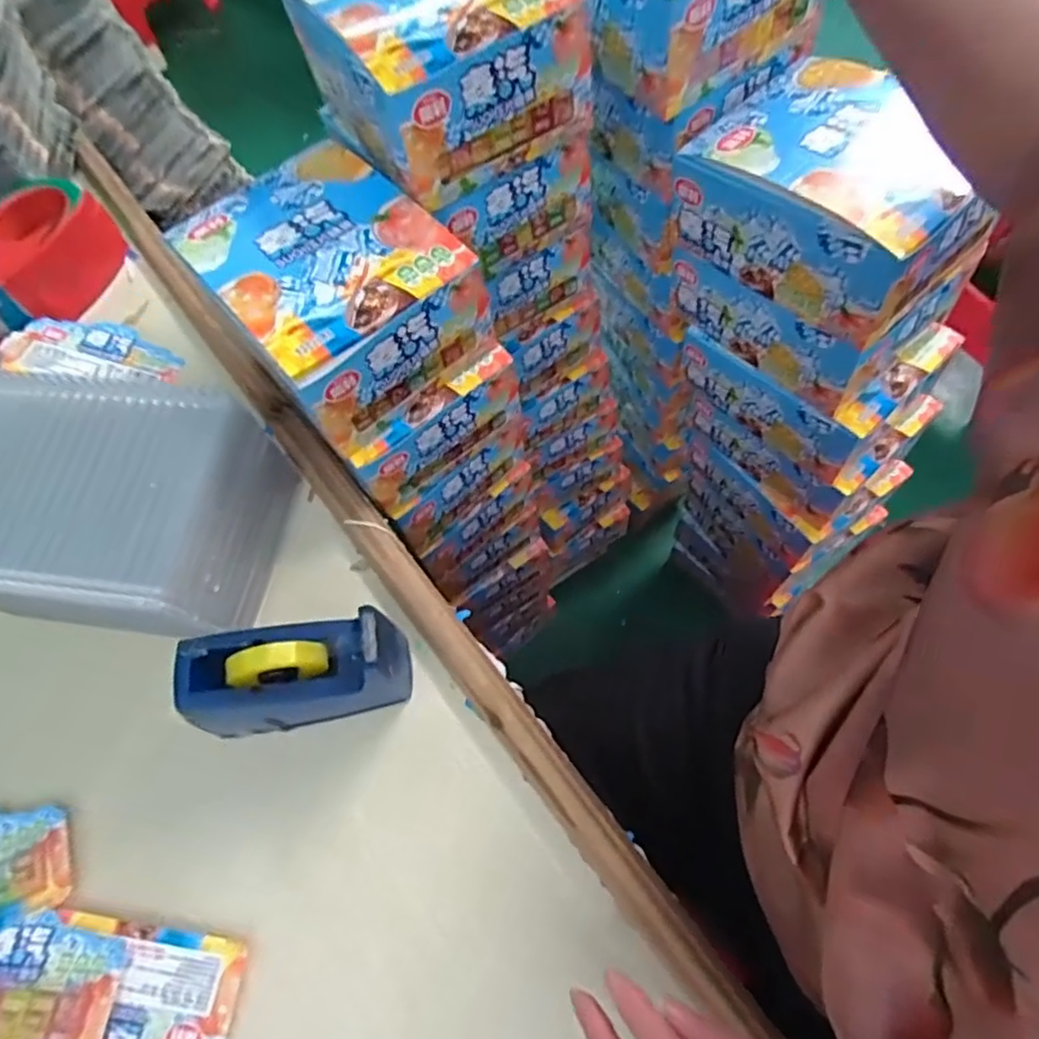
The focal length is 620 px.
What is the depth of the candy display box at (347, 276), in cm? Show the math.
Opposite edges: (262, 175), (431, 382)
Real size ≈ 20.2 cm
Size in the image = √((431 − 262)² + (382 − 175)²) = 267 px
Distance = focal length × real size / size in the image = 620 × 20.2 / 267 = 46.9 cm
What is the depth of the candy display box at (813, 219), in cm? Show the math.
Opposite edges: (678, 249), (902, 88)
Real size ≈ 21.8 cm
Size in the image = √((902 − 678)² + (249 − 88)²) = 276 px
Distance = focal length × real size / size in the image = 620 × 21.8 / 276 = 49.0 cm
